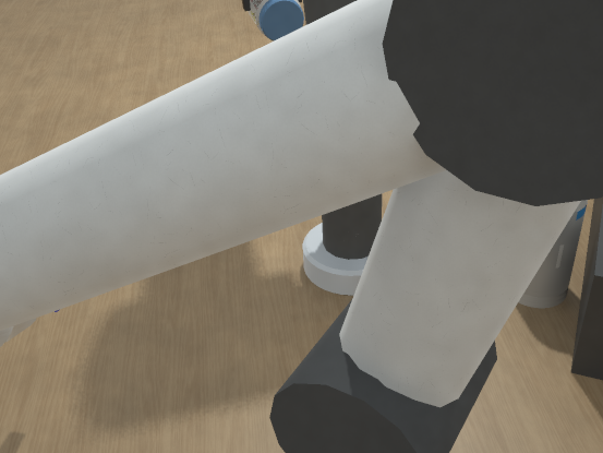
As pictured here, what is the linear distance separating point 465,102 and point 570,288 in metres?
0.601

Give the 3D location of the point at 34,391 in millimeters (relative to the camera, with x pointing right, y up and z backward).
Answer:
(-258, -159, -689)

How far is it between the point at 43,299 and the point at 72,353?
418 millimetres

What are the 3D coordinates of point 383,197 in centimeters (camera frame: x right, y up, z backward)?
(10.9, 3.9, -93.9)

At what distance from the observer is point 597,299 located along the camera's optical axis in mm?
615

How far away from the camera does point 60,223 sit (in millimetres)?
308

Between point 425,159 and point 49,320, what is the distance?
0.619m

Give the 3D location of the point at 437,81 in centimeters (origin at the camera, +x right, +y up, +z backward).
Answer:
(4.5, 4.8, -23.2)

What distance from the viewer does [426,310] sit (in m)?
0.310

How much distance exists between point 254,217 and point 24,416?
1.583 ft

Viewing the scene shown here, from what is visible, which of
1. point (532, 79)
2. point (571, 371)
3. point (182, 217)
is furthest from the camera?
point (571, 371)

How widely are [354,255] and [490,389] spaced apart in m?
0.203

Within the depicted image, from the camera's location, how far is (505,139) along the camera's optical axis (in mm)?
230

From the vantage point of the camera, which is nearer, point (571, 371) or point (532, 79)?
point (532, 79)

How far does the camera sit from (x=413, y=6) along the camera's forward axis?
0.223m

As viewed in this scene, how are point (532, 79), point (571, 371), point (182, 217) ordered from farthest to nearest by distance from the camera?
point (571, 371), point (182, 217), point (532, 79)

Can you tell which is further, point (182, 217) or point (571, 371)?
point (571, 371)

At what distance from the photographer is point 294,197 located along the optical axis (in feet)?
0.903

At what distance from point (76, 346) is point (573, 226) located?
0.516 meters

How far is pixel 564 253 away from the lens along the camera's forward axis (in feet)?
2.320

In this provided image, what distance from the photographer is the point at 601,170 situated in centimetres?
21.8

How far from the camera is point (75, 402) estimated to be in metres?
0.675
